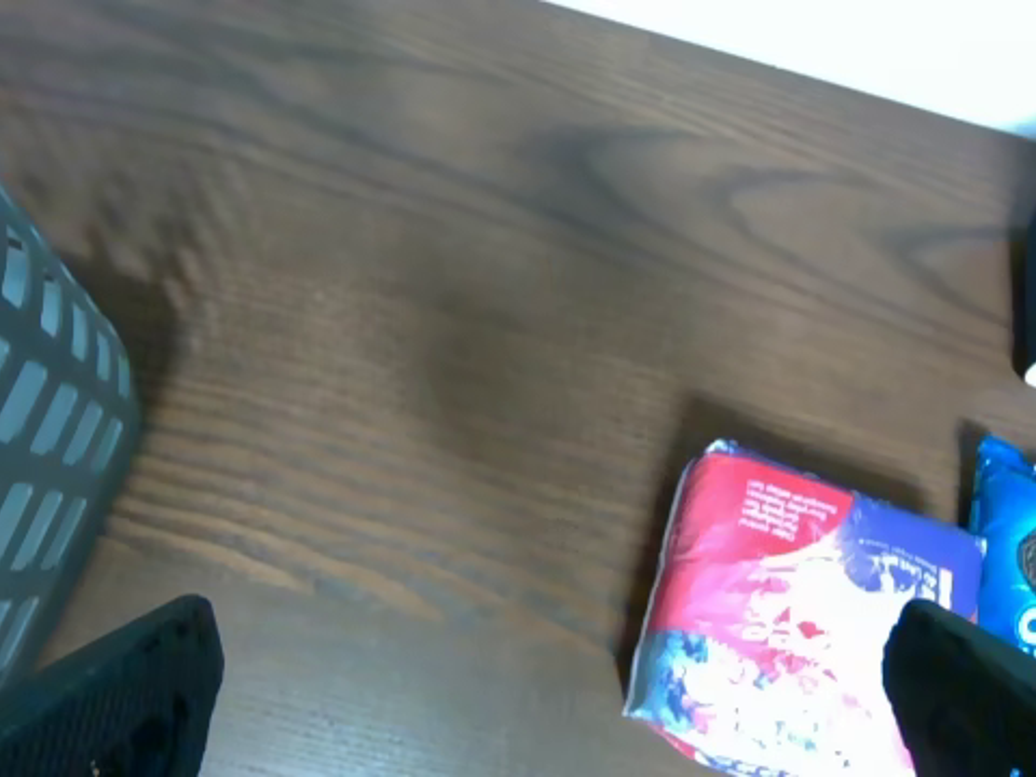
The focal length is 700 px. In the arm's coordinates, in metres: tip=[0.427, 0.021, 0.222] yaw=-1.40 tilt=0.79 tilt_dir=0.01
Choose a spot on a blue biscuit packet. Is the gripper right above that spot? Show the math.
Blue biscuit packet: at (1026, 503)
Where the gripper would land: (464, 625)
Gap right in the image ~ 0.264 m
Gap up in the image ~ 0.056 m
Image right, in the arm's axes = (cos(yaw), sin(yaw)) = (cos(-1.40), sin(-1.40)) = (0.170, -0.985)
Image up, in the arm's axes = (-sin(yaw), cos(yaw)) = (0.985, 0.170)
Move = gap right * image right + gap up * image up = 0.264 * (0.170, -0.985) + 0.056 * (0.985, 0.170) = (0.100, -0.251) m
Goal = tip + move = (0.427, 0.021) + (0.100, -0.251) = (0.527, -0.230) m
Length of the move = sqrt(0.100**2 + (-0.251)**2) = 0.270 m
Lined up (within 0.02 m)? 0.270 >= 0.02, so no
